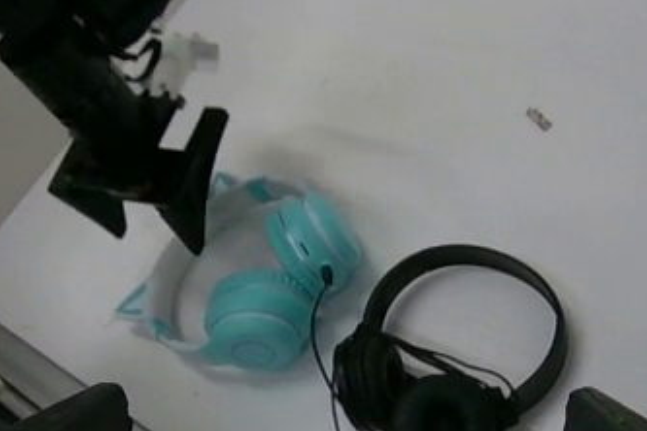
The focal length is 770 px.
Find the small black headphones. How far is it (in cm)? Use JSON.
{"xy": [440, 424], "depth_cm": 49.0}
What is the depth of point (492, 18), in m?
0.716
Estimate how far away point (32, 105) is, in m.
0.849
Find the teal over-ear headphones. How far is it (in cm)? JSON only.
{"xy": [259, 317], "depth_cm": 55.6}
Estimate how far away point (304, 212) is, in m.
0.583
